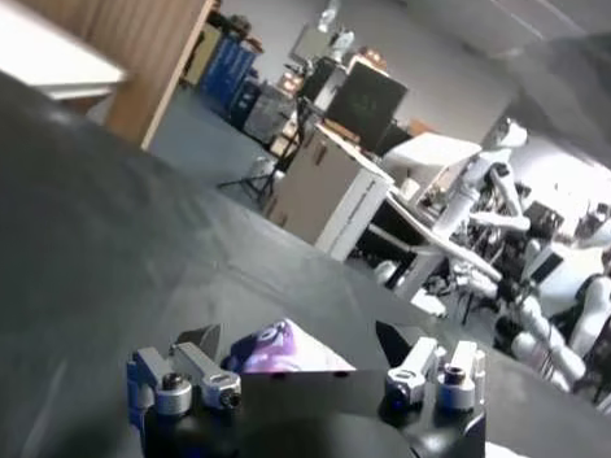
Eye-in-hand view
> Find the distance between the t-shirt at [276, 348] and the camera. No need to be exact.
Approximately 10 inches
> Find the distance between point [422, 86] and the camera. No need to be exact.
Approximately 248 inches
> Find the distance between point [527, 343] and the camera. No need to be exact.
Approximately 77 inches
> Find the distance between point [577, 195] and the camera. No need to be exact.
Approximately 249 inches
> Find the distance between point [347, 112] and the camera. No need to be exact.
Approximately 88 inches
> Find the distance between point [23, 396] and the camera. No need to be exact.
Approximately 7 inches
